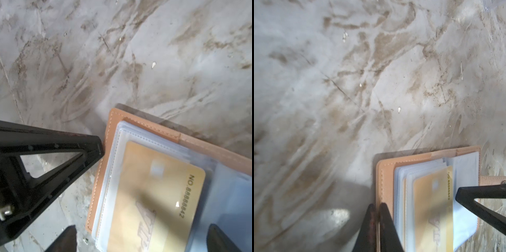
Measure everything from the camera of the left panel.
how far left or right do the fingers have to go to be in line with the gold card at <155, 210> Right by 9 mm
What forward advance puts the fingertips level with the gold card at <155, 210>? Around 17 mm
